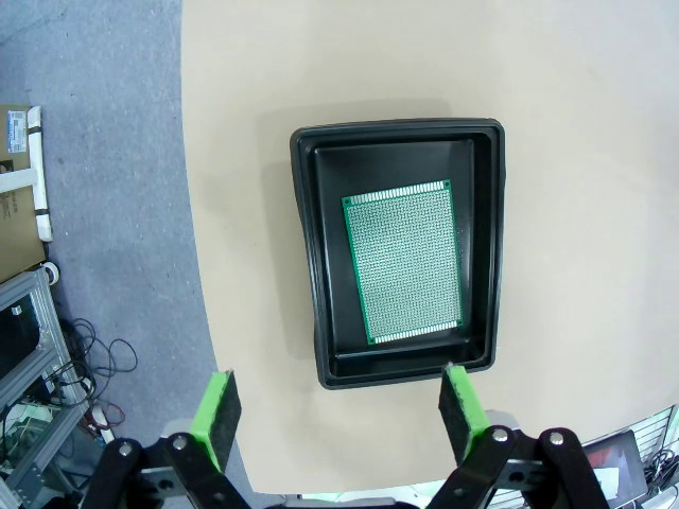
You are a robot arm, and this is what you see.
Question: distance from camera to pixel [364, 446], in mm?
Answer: 340 millimeters

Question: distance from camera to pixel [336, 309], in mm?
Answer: 291 millimeters

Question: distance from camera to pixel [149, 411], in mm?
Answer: 1365 millimeters

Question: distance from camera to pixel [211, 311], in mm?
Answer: 290 millimeters

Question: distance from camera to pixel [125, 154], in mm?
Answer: 1061 millimeters

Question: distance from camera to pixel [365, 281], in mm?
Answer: 286 millimeters

